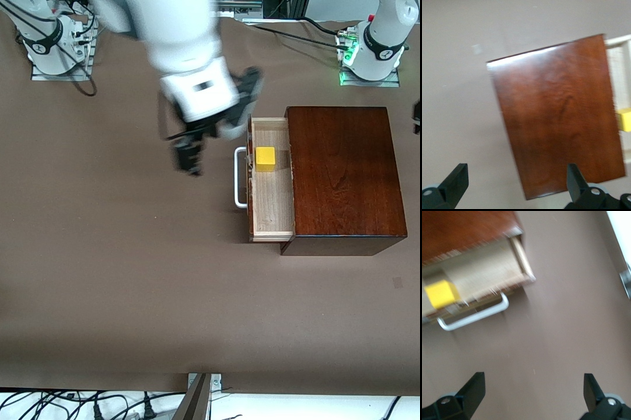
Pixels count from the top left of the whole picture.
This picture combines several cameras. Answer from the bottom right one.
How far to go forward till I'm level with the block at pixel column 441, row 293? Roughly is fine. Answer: Moving straight along its axis, the tool tip reaches the level of the block at pixel column 441, row 293 after 0.23 metres.
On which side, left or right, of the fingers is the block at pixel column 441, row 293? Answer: For alignment with the block at pixel column 441, row 293, the direction of travel is left.
